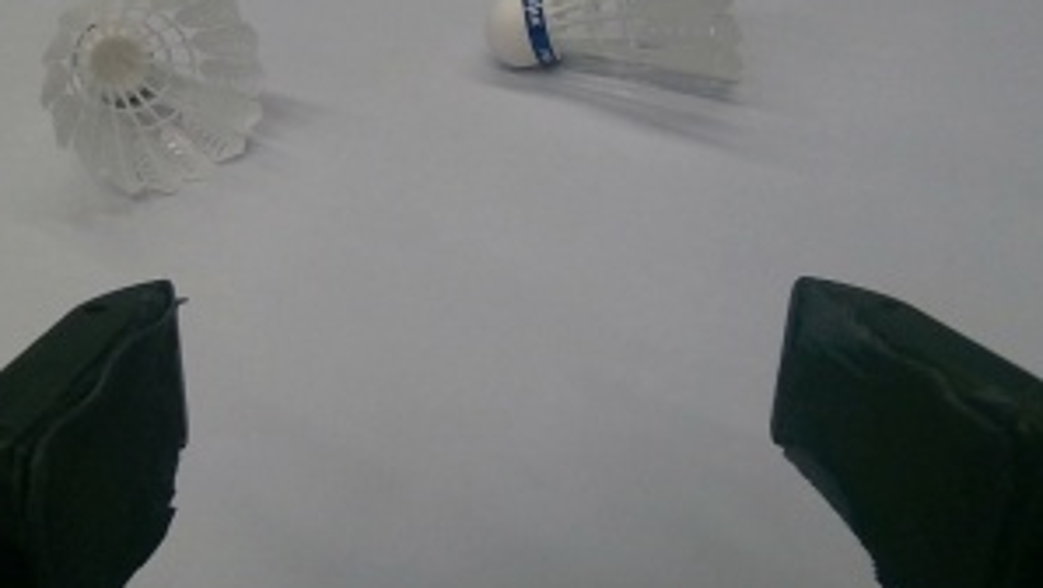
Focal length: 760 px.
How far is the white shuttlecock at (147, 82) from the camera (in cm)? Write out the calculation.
Physical size ≈ 6.2 cm
Edge pixels: (57, 128), (251, 31)
Size in the image = √((251 − 57)² + (128 − 31)²) = 217 px
Depth = focal length × physical size ÷ size in the image = 760 × 6.2 ÷ 217 = 21.7 cm
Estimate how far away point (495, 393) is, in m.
0.170
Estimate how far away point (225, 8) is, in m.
0.220
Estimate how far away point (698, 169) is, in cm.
21.6
